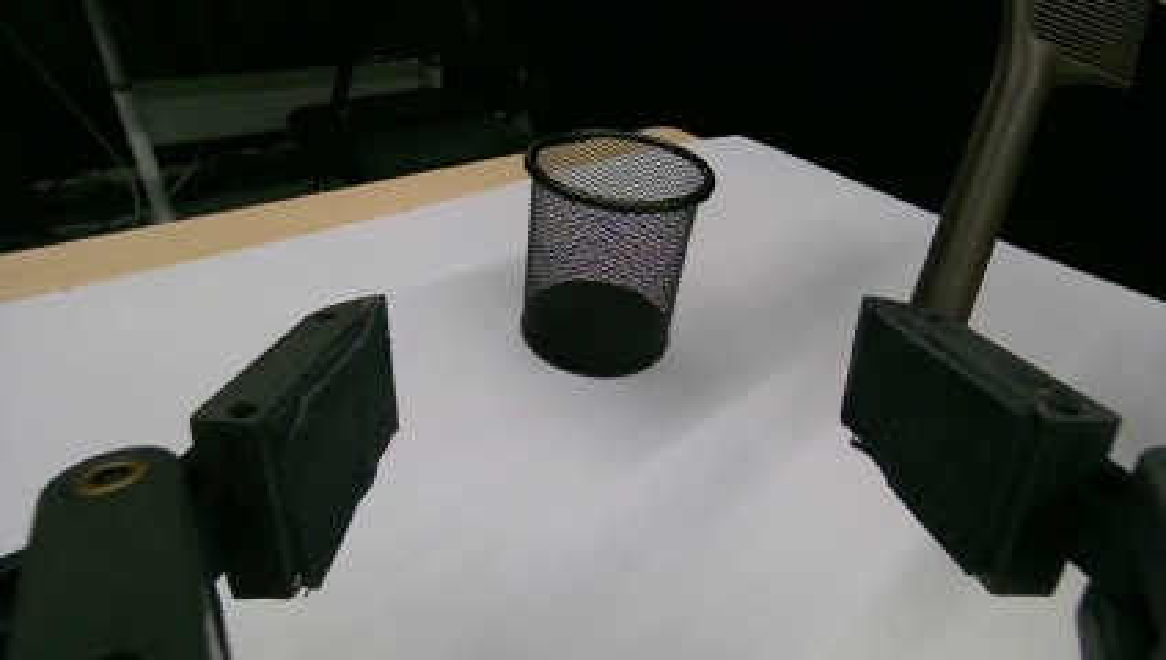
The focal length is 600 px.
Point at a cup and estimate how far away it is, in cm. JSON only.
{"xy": [636, 215], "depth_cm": 25.0}
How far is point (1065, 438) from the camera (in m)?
0.068
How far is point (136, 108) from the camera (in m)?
1.281
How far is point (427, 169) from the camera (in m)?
1.029
